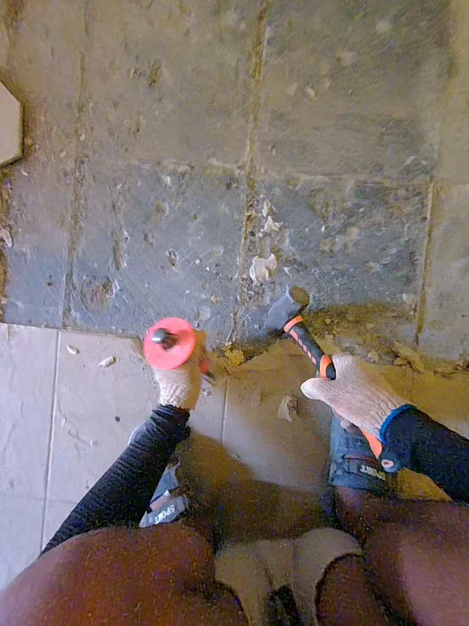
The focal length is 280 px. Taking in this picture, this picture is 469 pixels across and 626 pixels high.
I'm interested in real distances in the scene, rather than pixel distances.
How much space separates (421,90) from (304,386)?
1.823 feet

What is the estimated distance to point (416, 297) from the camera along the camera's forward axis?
0.51m

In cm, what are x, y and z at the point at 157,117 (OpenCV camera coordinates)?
(-14.5, -36.6, 52.3)

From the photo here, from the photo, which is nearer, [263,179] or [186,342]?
[186,342]

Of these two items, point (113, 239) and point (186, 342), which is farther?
point (113, 239)

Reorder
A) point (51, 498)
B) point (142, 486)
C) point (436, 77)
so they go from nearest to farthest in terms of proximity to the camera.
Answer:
1. point (142, 486)
2. point (436, 77)
3. point (51, 498)

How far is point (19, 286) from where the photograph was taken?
1.816 ft

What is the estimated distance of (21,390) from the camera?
55.3 centimetres

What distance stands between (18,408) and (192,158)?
593 millimetres

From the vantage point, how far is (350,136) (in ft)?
1.64

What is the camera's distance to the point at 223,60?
1.678 ft

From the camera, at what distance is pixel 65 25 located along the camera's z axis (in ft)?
1.71

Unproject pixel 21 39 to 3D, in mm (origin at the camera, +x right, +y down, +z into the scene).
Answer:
(-403, -517, 529)

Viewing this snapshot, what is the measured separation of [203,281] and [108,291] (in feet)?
0.62

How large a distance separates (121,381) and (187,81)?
577mm

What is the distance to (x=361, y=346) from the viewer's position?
1.693 ft

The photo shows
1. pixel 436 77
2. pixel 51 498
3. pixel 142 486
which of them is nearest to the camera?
pixel 142 486

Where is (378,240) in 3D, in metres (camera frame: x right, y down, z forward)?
(0.262, -0.131, 0.507)

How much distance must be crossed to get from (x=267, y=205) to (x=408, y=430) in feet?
1.36

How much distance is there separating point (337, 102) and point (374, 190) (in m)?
0.17

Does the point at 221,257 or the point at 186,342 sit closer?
the point at 186,342

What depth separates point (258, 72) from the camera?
506 mm

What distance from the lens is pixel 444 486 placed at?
31.1 centimetres
